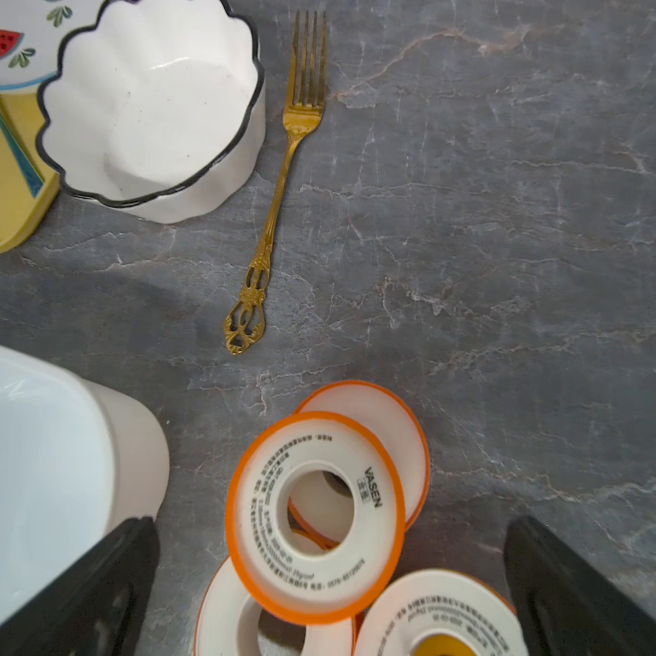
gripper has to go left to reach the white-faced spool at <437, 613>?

Nope.

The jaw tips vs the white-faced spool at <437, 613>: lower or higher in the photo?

The jaw tips are higher in the photo.

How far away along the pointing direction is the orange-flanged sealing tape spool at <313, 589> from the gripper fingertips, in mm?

Estimated 17 millimeters.

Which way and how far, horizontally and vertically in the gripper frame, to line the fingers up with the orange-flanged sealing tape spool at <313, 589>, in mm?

It's 7 millimeters to the left and 51 millimeters down.

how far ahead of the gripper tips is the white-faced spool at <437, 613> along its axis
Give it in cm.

Approximately 1.8 centimeters.

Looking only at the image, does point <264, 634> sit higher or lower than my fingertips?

Point <264, 634> is lower in the image.

